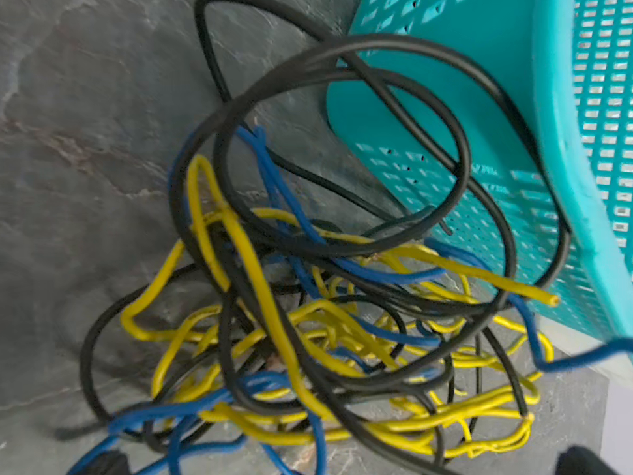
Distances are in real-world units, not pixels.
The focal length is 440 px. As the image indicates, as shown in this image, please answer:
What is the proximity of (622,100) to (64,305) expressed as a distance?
14.49 inches

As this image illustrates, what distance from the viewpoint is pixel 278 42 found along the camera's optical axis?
0.552 feet

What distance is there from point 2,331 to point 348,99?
0.127 m

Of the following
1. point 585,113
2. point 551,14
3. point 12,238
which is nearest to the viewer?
point 551,14

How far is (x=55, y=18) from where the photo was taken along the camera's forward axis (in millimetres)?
117

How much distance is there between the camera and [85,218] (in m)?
0.125

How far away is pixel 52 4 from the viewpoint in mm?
116

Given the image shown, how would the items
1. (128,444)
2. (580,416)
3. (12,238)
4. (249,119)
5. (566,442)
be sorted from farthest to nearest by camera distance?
(580,416), (566,442), (249,119), (128,444), (12,238)

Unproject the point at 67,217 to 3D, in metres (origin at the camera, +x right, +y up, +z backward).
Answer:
(-0.067, 0.005, -0.122)

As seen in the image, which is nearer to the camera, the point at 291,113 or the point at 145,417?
the point at 145,417

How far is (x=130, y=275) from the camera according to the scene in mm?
135

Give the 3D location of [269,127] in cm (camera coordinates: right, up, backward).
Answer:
(-1.7, 3.9, -16.8)

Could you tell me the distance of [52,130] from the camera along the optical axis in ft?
0.388

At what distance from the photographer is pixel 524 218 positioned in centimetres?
14.9

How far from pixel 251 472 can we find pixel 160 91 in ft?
0.432

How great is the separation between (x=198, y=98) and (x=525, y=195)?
0.109 metres

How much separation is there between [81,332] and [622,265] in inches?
6.29

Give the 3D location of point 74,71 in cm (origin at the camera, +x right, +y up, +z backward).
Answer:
(-6.5, 4.2, -12.1)

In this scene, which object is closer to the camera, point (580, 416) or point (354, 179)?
point (354, 179)

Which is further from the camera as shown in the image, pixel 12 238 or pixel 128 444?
pixel 128 444

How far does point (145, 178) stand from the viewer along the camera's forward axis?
5.36 inches

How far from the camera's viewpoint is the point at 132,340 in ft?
0.447

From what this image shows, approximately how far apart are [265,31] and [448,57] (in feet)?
0.294
